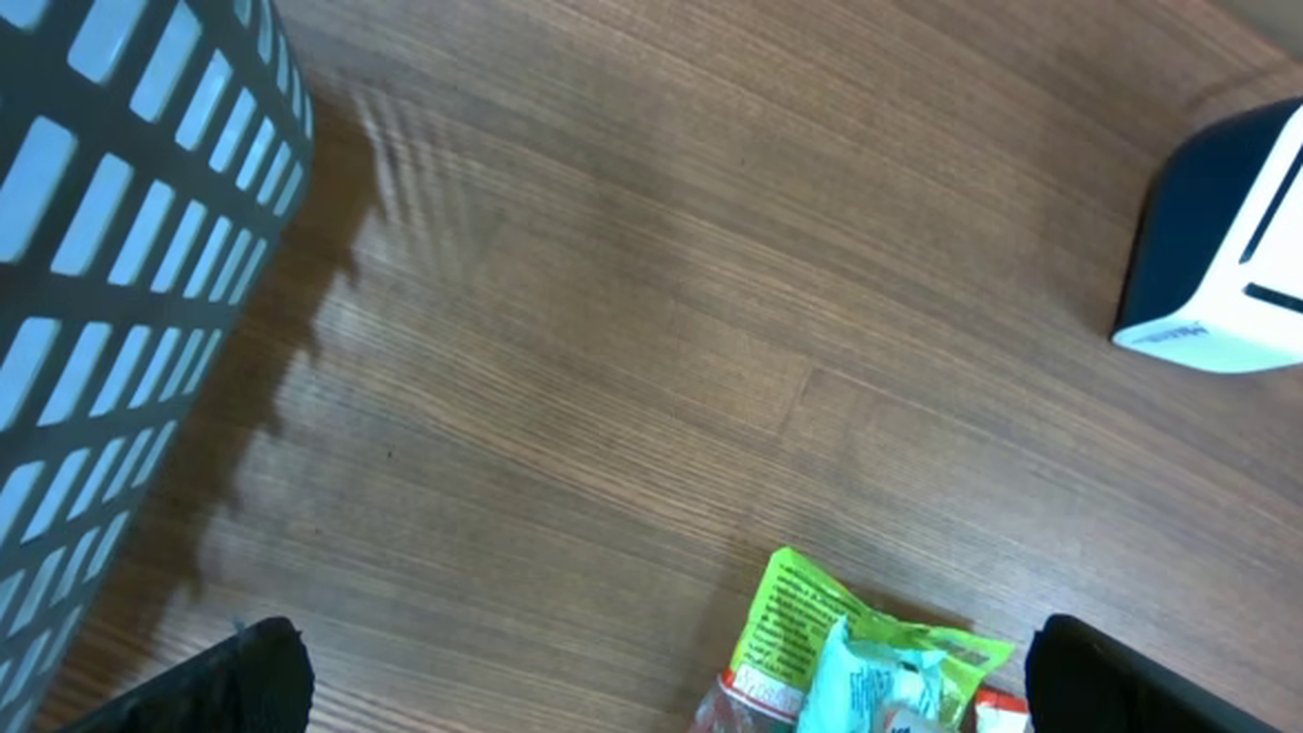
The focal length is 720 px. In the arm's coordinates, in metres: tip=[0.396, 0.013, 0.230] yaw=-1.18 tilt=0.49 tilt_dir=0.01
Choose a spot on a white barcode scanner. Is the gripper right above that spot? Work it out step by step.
White barcode scanner: pixel (1255, 267)
Where the gripper would land: (566, 470)
Gap right in the image ≈ 0.307 m
Gap up in the image ≈ 0.097 m
Image right, in the arm's axes = (cos(yaw), sin(yaw)) = (cos(-1.18), sin(-1.18)) = (0.381, -0.925)
Image up, in the arm's axes = (-sin(yaw), cos(yaw)) = (0.925, 0.381)
Move = gap right × image right + gap up × image up = 0.307 × (0.381, -0.925) + 0.097 × (0.925, 0.381) = (0.207, -0.247) m
Target = tip + move = (0.396, 0.013) + (0.207, -0.247) = (0.603, -0.234) m
Distance to move = √(0.207² + (-0.247)²) = 0.322 m
Lined up (within 0.02 m)? 0.322 ≥ 0.02, so no
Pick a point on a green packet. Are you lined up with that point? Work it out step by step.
Green packet: pixel (800, 598)
Where the gripper would land: (566, 470)
Gap right in the image ≈ 0.107 m
Gap up in the image ≈ -0.058 m
Image right, in the arm's axes = (cos(yaw), sin(yaw)) = (cos(-1.18), sin(-1.18)) = (0.381, -0.925)
Image up, in the arm's axes = (-sin(yaw), cos(yaw)) = (0.925, 0.381)
Move = gap right × image right + gap up × image up = 0.107 × (0.381, -0.925) + (-0.058) × (0.925, 0.381) = (-0.013, -0.121) m
Target = tip + move = (0.396, 0.013) + (-0.013, -0.121) = (0.383, -0.108) m
Distance to move = √((-0.013)² + (-0.121)²) = 0.122 m
Lined up (within 0.02 m)? 0.122 ≥ 0.02, so no
